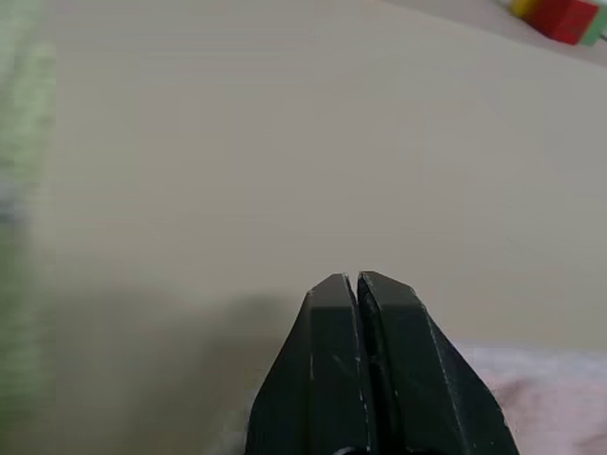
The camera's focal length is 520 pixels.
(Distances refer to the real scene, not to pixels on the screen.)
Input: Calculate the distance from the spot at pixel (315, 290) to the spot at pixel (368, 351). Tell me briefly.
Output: About 0.019m.
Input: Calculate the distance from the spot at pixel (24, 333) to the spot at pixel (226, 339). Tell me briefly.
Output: About 0.038m.
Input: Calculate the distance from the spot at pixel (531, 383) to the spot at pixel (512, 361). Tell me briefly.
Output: About 0.006m.
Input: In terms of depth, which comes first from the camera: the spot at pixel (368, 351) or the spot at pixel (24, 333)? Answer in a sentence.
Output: The closer one is the spot at pixel (368, 351).
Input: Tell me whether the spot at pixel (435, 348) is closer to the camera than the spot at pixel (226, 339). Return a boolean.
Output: true
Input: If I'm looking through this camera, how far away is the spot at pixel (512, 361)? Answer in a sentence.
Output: Its depth is about 0.107m.
